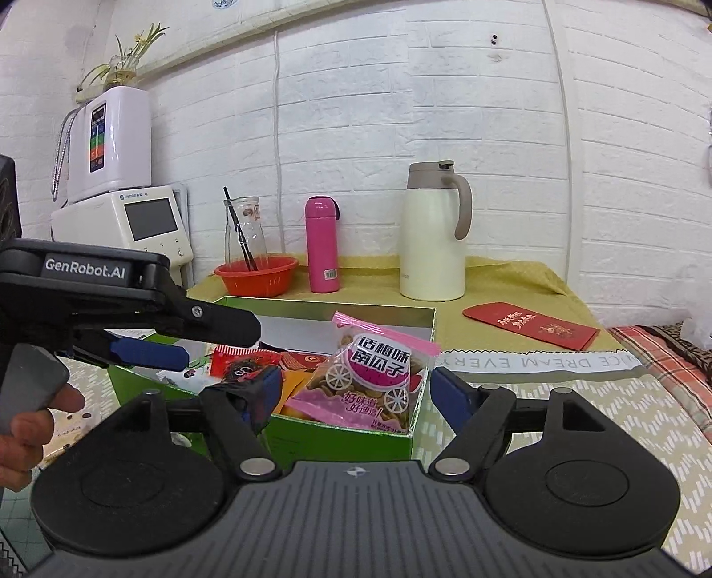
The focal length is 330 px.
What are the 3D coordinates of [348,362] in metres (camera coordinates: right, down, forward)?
(-0.005, 0.044, 0.199)

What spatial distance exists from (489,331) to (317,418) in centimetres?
34.4

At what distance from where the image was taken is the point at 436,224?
1.901 feet

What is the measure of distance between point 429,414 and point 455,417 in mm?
192

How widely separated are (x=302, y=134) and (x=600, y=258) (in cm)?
75.2

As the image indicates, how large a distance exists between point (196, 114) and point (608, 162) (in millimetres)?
1052

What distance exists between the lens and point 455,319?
51.5 centimetres

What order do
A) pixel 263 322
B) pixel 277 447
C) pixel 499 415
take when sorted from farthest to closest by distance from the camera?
pixel 263 322 > pixel 277 447 > pixel 499 415

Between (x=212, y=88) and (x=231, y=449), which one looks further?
(x=212, y=88)

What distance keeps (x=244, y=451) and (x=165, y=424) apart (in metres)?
0.024

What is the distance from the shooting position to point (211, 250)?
0.844 metres

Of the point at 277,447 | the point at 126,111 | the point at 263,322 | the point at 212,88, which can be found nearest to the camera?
the point at 277,447

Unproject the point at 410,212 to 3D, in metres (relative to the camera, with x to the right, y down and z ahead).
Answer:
(0.099, -0.144, 0.606)

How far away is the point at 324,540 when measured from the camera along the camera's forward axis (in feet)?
0.126

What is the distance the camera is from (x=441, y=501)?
4.7cm

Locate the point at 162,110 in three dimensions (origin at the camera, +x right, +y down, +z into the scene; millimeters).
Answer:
(-587, -542, 766)

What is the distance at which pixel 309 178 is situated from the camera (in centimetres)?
73.2

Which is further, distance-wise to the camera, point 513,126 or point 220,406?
point 513,126

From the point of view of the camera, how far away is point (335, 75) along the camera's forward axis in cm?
65.0

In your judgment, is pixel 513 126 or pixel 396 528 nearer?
pixel 396 528

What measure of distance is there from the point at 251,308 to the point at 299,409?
0.840 ft

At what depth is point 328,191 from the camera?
0.731 meters

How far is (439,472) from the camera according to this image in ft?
0.179
